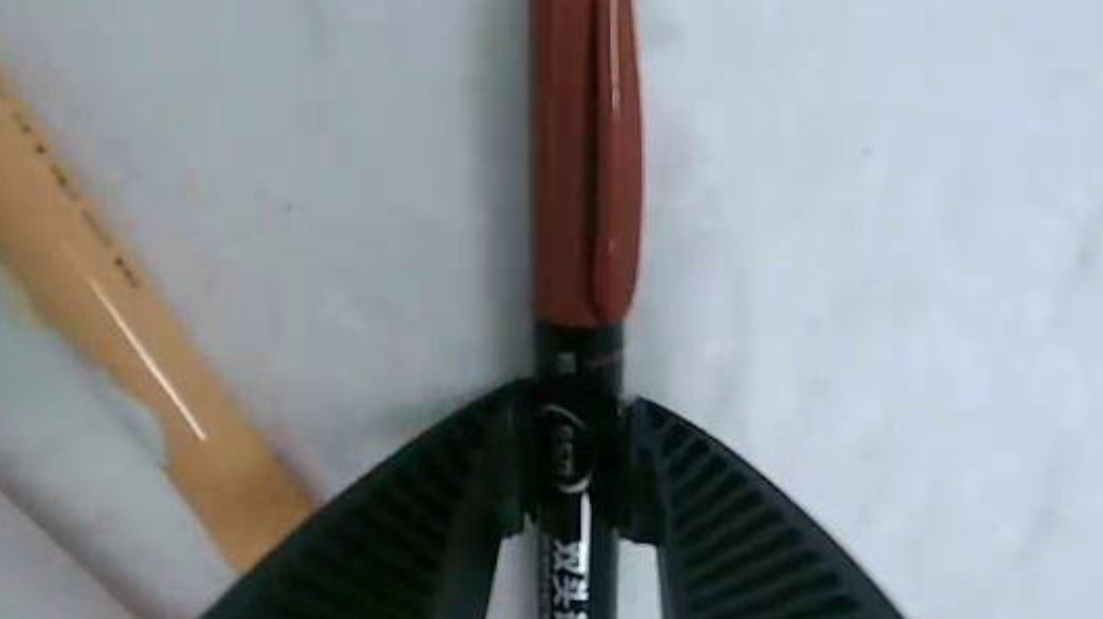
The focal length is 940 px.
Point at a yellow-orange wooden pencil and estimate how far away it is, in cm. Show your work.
Position in the image: (110, 311)
Endpoints: (27, 302), (114, 239)
Apparent span = √((114 − 27)² + (302 − 239)²) = 107 px
Actual span ≈ 1.3 cm
Depth = focal length × actual span ÷ apparent span = 940 × 1.3 ÷ 107 = 11.4 cm
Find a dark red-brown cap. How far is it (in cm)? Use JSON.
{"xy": [586, 143], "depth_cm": 11.5}
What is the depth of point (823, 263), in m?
0.127
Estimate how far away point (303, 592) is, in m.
0.093
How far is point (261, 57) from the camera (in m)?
0.113
